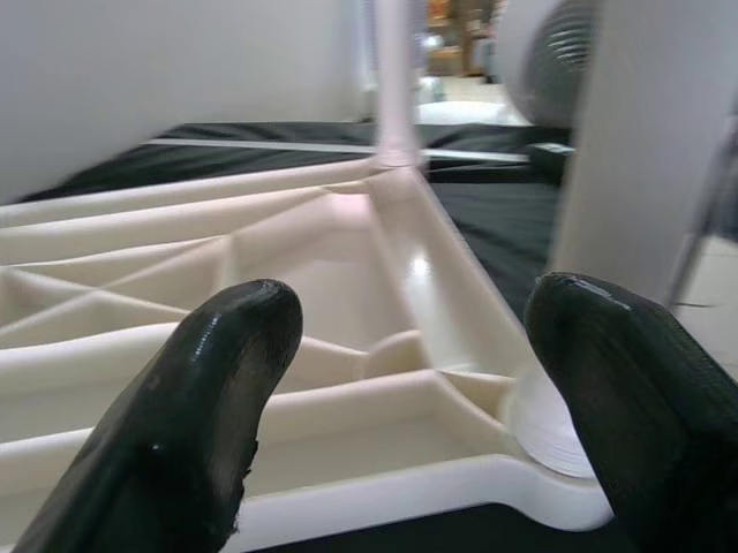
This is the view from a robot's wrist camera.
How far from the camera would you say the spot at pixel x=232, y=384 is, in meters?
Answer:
0.067
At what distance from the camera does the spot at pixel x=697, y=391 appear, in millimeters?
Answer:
60
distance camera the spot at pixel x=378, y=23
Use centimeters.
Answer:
42.6
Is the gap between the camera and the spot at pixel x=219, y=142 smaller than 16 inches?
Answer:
no
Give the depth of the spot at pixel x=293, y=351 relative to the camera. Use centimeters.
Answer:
10.0
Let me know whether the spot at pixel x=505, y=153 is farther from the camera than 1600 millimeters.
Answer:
no
